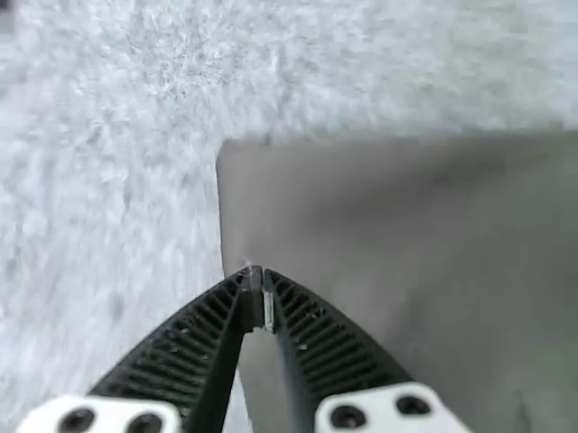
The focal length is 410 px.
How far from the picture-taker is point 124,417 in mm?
70

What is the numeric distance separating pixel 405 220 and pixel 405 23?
0.293 ft

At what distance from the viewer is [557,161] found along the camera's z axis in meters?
0.187

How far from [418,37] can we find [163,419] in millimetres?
185

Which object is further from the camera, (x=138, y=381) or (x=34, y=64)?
(x=34, y=64)

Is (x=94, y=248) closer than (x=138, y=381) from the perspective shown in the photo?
No

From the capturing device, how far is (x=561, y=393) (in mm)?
193

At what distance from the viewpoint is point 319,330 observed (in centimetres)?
9.9

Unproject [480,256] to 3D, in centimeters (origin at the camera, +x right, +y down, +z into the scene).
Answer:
(9.4, 2.1, 18.9)

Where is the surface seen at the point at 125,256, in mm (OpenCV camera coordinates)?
(-70, 20, 187)

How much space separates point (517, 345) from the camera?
19.4cm

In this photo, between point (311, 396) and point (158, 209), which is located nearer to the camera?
point (311, 396)

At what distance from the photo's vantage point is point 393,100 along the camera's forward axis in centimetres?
18.9

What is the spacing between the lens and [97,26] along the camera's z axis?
177 mm

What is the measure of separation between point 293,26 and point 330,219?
8.8 cm

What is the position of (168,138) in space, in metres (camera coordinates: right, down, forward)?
(-0.049, -0.033, 0.183)

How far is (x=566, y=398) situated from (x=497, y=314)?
0.053 meters

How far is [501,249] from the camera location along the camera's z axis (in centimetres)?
18.9

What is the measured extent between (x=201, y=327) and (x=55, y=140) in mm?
126

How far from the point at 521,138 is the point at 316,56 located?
102 mm

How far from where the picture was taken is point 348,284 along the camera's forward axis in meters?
0.188
